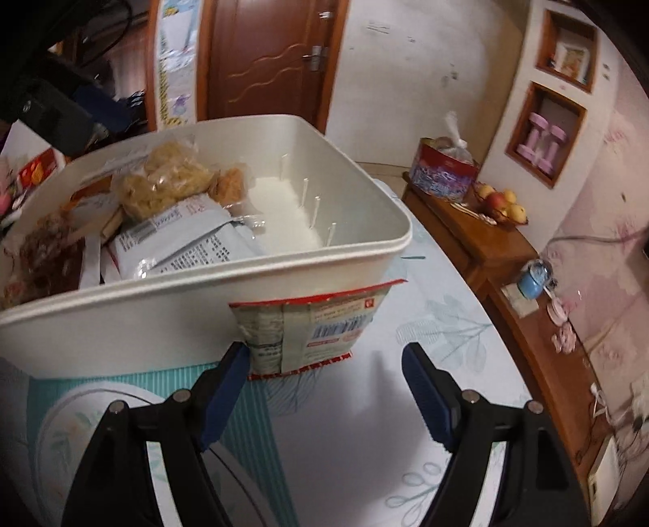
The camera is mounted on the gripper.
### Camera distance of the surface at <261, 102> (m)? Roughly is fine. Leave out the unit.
1.43

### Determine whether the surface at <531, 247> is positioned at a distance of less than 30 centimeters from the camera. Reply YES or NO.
NO

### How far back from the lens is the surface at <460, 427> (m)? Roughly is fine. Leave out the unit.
0.06

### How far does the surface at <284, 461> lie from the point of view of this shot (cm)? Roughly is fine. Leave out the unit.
11

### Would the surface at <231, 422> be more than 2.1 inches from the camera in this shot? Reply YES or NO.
YES

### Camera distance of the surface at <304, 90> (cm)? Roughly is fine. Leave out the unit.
142

